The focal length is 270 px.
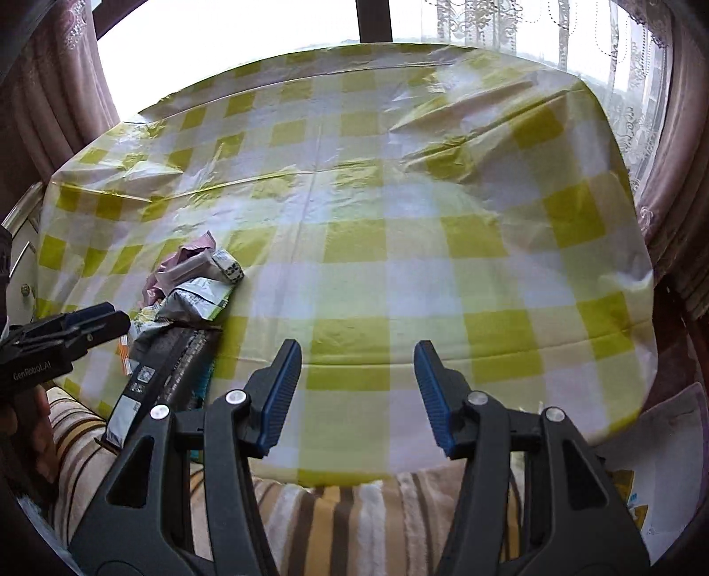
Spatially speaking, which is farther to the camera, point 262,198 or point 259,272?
point 262,198

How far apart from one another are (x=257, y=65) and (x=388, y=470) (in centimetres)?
64.3

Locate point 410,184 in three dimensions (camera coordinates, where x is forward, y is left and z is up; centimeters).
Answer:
(29.1, -5.9, 10.3)

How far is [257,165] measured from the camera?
13.77 inches

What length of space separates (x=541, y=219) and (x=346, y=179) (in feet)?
0.723

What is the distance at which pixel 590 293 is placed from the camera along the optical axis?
0.585 ft

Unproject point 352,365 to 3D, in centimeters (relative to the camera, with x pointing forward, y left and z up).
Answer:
(17.6, 0.4, -5.9)

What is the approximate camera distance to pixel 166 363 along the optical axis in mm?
153

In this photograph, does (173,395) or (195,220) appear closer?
(173,395)

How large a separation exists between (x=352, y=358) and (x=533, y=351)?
0.432 feet

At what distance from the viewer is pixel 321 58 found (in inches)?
15.40

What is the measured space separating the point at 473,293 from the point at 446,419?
14.6cm

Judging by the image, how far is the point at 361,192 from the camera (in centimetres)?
29.3

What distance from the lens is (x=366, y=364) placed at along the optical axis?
0.576 ft

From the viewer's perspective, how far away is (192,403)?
151 mm

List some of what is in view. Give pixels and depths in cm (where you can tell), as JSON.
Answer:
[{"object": "box", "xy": [656, 465]}, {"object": "dark packet", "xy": [177, 359], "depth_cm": 15.7}, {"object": "striped cloth", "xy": [337, 523]}]

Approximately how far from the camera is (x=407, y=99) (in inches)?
13.83
